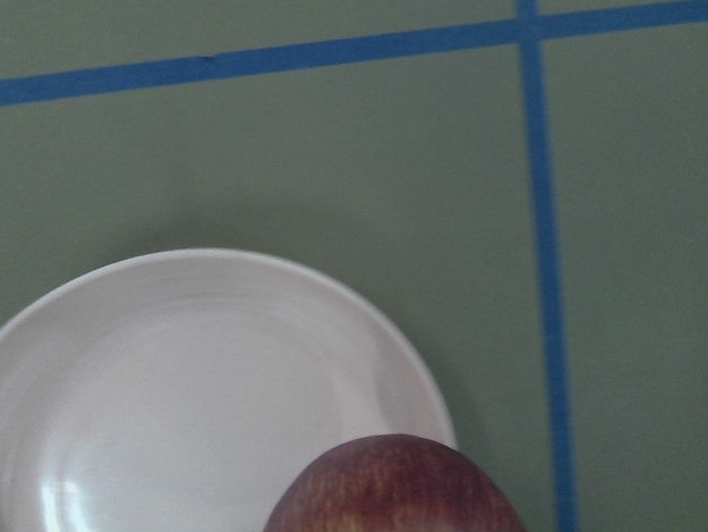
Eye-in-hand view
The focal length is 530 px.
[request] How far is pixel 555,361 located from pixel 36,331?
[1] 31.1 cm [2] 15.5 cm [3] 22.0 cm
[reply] 3
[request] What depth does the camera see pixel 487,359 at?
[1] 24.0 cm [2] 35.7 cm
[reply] 1
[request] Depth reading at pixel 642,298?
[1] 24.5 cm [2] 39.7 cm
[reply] 1
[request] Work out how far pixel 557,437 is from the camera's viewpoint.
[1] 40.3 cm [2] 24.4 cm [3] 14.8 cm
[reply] 2
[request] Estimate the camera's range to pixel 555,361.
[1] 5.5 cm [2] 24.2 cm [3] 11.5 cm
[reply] 2
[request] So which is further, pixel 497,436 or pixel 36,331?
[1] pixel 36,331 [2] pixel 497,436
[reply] 2
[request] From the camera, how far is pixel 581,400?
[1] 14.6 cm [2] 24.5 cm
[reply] 2
